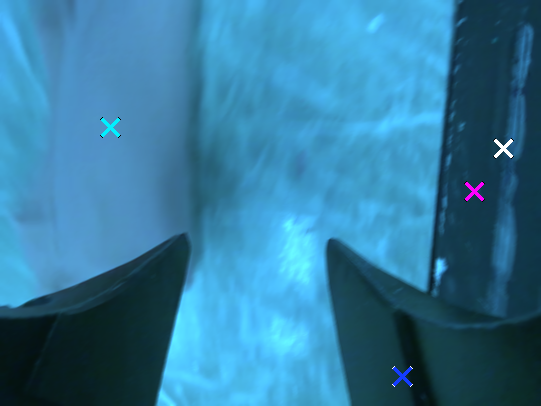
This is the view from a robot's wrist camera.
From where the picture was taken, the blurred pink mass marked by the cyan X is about 10.0 in away.
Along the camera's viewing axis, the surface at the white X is 11.9 in out.
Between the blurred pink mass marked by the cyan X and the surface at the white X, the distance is 13.5 in.
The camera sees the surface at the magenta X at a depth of 11.8 in.
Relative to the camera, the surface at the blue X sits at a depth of 2.6 in.
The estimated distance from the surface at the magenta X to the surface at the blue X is 11.4 in.
